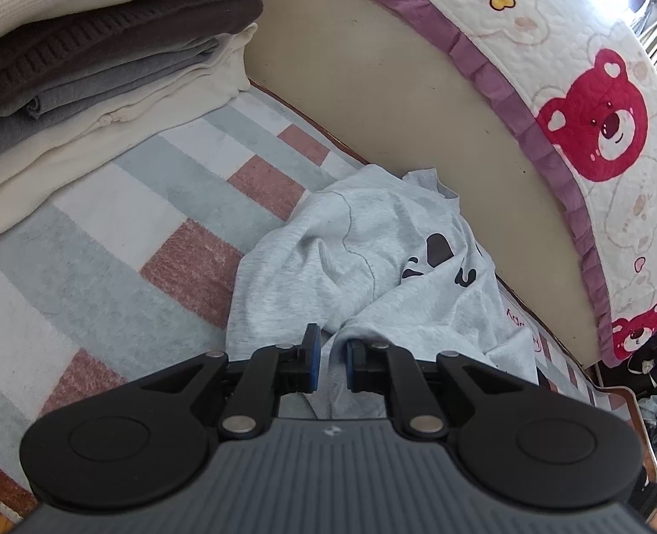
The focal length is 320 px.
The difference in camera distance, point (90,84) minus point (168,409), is 0.105 m.
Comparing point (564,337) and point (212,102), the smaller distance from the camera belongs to point (212,102).
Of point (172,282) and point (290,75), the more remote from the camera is point (290,75).
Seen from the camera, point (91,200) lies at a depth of 0.201 m.
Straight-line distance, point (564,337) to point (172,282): 0.911 m.
